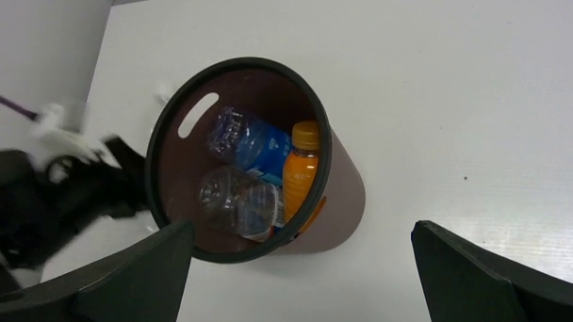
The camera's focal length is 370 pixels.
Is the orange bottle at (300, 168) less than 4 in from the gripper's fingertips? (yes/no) No.
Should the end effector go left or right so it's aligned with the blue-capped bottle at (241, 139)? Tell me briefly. I'd say left.
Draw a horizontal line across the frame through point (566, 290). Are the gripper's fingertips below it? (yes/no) No.
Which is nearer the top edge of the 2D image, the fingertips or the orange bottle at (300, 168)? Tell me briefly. The orange bottle at (300, 168) is nearer the top of the 2D image than the fingertips.
